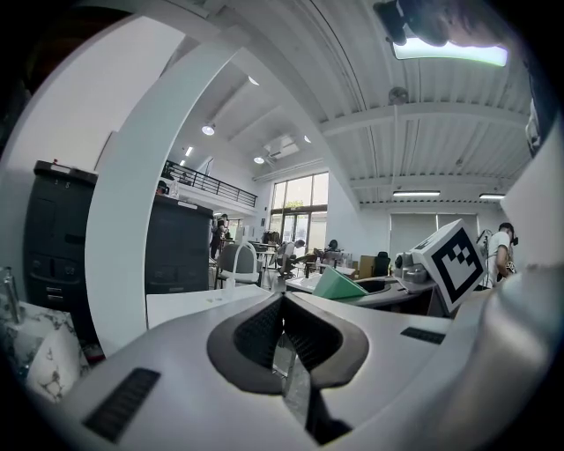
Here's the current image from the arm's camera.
(1) Checking: how far is the surface at (x=212, y=181) from the surface at (x=358, y=129)?
Solution: The Euclidean distance from the surface at (x=212, y=181) to the surface at (x=358, y=129) measures 611 cm.
(2) does the surface at (x=391, y=186) sit further than 130 cm away from the lens
Solution: yes
(3) Distance of the surface at (x=212, y=181) from camera < 800 cm?
Solution: yes
